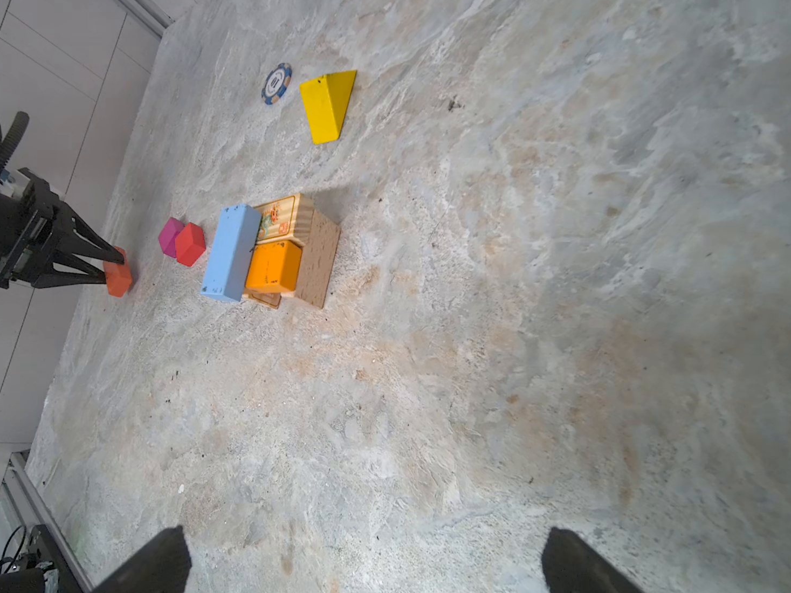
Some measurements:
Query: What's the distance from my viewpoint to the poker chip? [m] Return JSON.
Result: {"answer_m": 0.36}
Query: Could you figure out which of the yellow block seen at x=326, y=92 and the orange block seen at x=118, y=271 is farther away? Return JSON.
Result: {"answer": "orange block"}
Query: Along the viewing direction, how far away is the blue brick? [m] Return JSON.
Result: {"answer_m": 0.24}
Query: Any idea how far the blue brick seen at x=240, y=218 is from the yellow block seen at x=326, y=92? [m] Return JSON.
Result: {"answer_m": 0.12}
